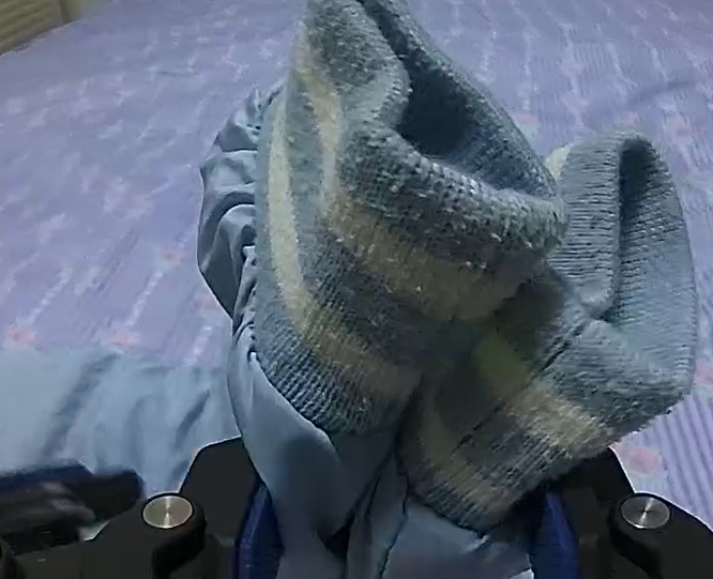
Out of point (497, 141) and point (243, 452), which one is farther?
point (243, 452)

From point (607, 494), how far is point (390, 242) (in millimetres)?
46

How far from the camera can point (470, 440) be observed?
0.08 m

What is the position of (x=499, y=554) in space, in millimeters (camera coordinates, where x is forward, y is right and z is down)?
(91, 20, 40)

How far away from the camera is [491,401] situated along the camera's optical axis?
81 millimetres

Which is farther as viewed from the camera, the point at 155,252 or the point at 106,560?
the point at 155,252

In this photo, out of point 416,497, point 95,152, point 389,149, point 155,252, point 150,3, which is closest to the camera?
point 389,149

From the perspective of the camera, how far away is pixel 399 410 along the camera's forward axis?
8.7 centimetres

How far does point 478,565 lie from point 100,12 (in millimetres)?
1681

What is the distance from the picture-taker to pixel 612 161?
0.270ft

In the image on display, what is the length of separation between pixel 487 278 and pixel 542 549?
0.130 ft

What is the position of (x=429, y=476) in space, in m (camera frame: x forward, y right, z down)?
(0.089, 0.010, 0.026)

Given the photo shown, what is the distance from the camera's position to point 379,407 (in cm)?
8.5

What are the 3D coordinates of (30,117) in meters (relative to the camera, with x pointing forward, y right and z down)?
(0.779, -0.435, -0.215)

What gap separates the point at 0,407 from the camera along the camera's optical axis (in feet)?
0.93

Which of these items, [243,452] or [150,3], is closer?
[243,452]

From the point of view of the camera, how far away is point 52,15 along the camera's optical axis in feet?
6.92

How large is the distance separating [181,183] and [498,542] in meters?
0.52

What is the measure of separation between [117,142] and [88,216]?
15.8 centimetres

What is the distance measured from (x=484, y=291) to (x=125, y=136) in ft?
2.21

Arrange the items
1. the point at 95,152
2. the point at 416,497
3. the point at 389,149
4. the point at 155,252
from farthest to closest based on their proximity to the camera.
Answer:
the point at 95,152
the point at 155,252
the point at 416,497
the point at 389,149

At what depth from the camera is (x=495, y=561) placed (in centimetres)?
9.3

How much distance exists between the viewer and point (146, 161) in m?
0.61
